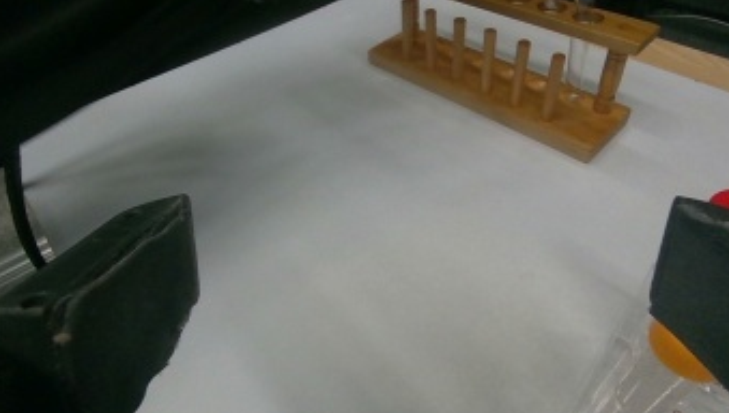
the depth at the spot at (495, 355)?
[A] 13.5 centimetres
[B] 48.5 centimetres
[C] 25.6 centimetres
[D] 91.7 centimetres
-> C
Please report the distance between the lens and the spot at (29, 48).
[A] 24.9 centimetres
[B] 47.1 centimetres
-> A
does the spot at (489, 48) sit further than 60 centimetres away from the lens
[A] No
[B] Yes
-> A
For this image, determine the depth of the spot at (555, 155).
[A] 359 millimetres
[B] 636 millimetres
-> A
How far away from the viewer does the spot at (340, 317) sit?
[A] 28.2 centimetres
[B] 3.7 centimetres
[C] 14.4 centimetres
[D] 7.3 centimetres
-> A
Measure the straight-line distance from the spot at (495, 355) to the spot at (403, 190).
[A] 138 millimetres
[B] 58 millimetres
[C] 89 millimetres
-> A
